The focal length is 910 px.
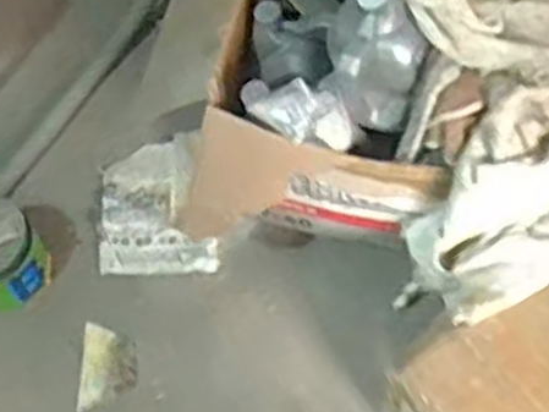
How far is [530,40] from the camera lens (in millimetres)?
1052

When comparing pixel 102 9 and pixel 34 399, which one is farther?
pixel 102 9

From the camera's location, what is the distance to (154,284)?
4.536 ft

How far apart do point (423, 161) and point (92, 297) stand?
55.7 centimetres

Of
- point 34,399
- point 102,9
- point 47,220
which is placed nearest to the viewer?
point 34,399

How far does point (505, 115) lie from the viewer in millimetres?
1070

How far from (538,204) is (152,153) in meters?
0.65

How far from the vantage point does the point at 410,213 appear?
1.22 metres

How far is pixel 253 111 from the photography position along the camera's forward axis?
1153 millimetres

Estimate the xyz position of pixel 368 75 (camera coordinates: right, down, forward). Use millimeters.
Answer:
(114, -158, 1117)

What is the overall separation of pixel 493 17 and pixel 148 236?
2.043 feet

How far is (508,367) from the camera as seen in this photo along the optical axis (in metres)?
1.11

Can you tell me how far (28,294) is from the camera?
1.36m

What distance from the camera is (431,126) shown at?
44.03 inches

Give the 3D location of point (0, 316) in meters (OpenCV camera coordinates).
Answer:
(-0.417, 0.168, 1.364)

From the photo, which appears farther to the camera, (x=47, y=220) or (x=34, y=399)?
(x=47, y=220)

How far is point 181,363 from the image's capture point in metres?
1.32

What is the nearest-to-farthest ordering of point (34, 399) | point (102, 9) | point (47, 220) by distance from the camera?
point (34, 399), point (47, 220), point (102, 9)

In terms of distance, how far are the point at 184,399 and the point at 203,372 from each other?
4.8 cm

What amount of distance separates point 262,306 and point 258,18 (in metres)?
0.41

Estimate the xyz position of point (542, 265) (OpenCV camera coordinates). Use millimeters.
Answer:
(338, 76, 1155)

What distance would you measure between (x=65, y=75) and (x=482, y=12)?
77.1 cm
